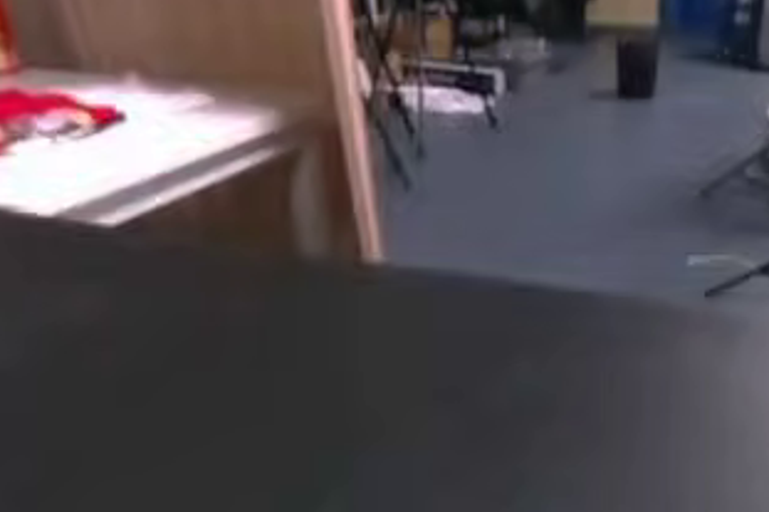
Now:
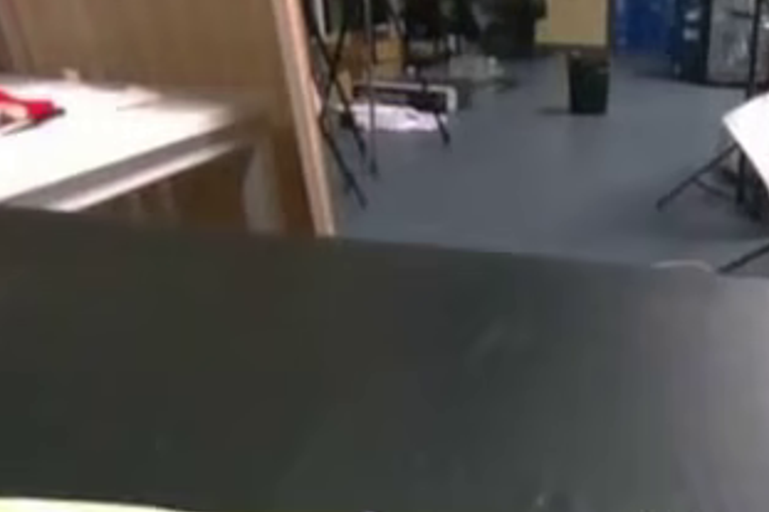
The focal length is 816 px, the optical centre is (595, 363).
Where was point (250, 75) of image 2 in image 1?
[301, 73]
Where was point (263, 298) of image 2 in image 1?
[304, 327]
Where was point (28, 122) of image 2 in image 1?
[92, 128]
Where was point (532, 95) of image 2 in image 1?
[580, 78]
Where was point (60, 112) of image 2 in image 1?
[121, 117]
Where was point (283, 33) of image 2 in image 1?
[331, 38]
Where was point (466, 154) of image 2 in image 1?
[512, 140]
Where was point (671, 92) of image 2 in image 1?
[720, 76]
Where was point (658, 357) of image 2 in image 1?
[673, 403]
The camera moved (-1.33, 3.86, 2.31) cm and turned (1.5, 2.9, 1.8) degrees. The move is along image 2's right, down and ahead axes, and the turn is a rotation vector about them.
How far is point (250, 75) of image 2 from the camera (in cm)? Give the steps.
Match in image 1: (301, 73)
Lens distortion: small
Corrected for the turn = (301, 73) rotated by (-1.5, -2.9, -1.8) degrees = (247, 101)
Disparity in y = 101 − 75 = 26 px
Pixels from centre = 101 − 363 = -262 px
Depth = (focal length × move down − pixels from centre × move ahead) ÷ disparity = (816 × 3.86 − (-262) × 2.31) ÷ 26 = (3149.76 − (-605.22)) ÷ 26 = 3754.98 ÷ 26 = 144.4 cm
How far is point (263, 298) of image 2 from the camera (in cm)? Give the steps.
Match in image 1: (304, 327)
Lens distortion: small
Corrected for the turn = (304, 327) rotated by (-1.5, -2.9, -1.8) degrees = (256, 358)
Disparity in y = 358 − 298 = 60 px
Pixels from centre = 358 − 363 = -5 px
Depth = (focal length × move down − pixels from centre × move ahead) ÷ disparity = (816 × 3.86 − (-5) × 2.31) ÷ 60 = (3149.76 − (-11.55)) ÷ 60 = 3161.31 ÷ 60 = 52.7 cm
